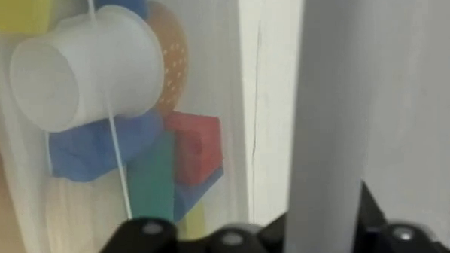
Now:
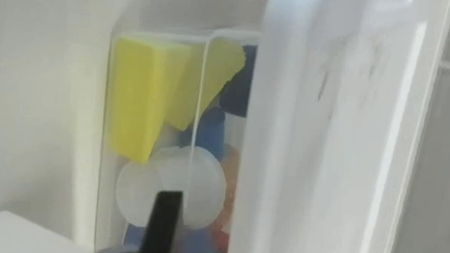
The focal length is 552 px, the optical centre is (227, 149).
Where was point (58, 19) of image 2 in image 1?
out of view
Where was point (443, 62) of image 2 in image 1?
out of view
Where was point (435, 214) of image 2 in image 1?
[407, 37]
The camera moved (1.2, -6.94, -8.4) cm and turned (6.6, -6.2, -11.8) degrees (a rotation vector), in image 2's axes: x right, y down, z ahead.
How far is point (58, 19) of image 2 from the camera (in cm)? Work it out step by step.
In image 1: out of view, so can't triangulate
Depth: about 24.9 cm
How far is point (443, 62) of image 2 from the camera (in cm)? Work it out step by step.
In image 1: out of view, so can't triangulate
Depth: about 52.6 cm
